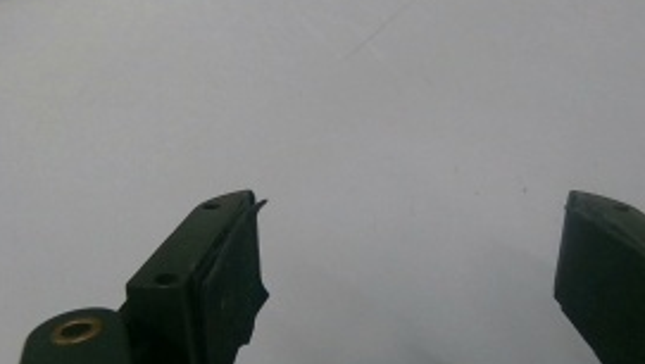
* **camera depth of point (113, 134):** 22.2cm.
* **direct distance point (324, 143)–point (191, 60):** 9.6cm.
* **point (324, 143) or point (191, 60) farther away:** Point (191, 60).
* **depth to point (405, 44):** 22.9cm.
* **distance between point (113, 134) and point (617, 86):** 19.9cm.
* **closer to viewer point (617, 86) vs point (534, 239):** Point (534, 239).
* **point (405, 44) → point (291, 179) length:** 9.0cm.
